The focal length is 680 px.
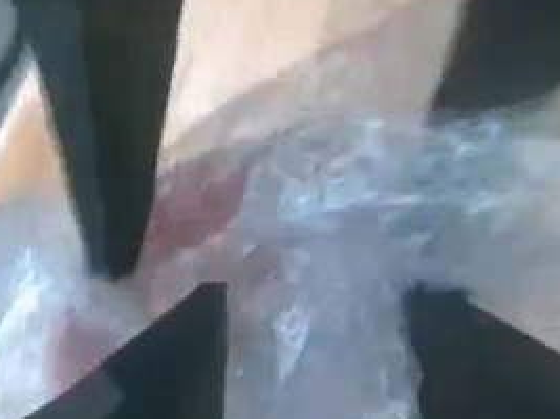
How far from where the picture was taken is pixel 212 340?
8.3cm

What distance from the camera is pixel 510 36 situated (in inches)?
4.44

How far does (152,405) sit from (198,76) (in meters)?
0.255

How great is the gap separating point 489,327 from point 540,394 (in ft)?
0.059

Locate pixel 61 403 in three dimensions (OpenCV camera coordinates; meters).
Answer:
(-0.021, 0.019, 0.065)

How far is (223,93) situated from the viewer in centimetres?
29.7

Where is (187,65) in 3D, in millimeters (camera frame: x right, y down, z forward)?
(-43, -66, 311)

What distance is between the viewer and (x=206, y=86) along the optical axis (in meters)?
0.302

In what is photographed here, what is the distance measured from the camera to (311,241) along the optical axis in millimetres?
134

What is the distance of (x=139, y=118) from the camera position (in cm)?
13.4

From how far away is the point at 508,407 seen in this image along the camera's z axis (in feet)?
0.236

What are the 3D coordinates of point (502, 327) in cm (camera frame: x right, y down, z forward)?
(2.8, 1.5, 8.7)

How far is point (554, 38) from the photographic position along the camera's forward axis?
0.355ft

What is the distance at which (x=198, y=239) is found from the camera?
13.9cm
